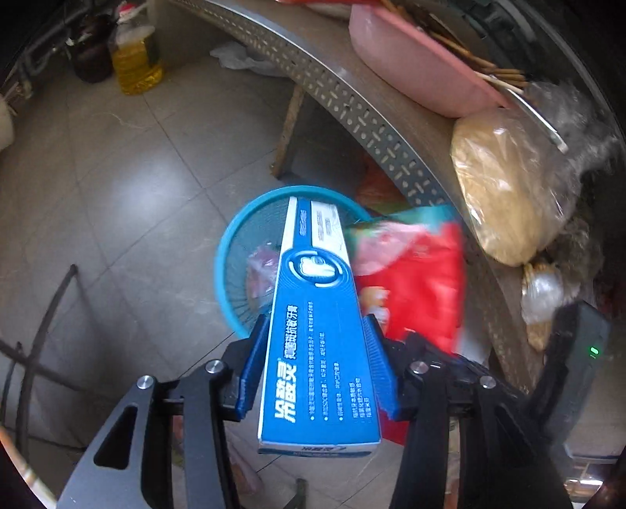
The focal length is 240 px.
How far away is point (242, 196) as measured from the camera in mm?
512

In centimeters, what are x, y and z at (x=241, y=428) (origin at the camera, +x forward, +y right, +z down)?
(41.9, -15.6, 35.9)

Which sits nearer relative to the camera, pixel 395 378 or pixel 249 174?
pixel 395 378

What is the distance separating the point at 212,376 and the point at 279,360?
0.027 meters

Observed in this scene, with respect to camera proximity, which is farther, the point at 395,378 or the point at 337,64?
the point at 337,64

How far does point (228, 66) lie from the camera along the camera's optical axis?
0.536 m

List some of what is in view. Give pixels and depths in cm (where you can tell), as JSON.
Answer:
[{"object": "pink basin", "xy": [411, 67], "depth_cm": 16.9}, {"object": "tiled floor", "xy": [129, 188], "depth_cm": 43.6}, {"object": "metal-edged shelf", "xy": [352, 110], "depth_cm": 22.2}, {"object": "cooking-oil bottle", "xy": [135, 59]}]

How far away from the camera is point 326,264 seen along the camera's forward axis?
144mm

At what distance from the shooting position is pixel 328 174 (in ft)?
1.886

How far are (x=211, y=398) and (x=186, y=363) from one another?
45.4 cm

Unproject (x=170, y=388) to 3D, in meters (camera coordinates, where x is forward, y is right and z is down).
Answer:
(0.065, -0.050, 0.044)

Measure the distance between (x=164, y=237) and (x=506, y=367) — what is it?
683 millimetres

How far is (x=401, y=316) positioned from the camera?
149mm

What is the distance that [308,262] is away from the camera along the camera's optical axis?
142 millimetres

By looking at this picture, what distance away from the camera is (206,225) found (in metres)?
0.478

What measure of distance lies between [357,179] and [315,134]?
0.170 meters

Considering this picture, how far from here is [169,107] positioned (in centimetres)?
49.2

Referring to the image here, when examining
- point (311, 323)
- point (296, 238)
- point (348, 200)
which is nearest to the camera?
point (311, 323)
